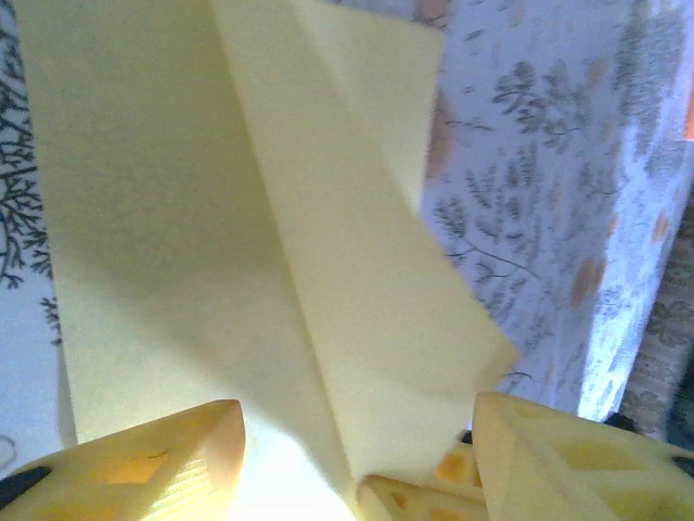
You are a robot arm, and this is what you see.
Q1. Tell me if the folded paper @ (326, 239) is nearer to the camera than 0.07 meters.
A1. nope

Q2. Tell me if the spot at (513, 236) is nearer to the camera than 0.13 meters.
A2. nope

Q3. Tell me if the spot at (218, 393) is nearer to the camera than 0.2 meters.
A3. yep

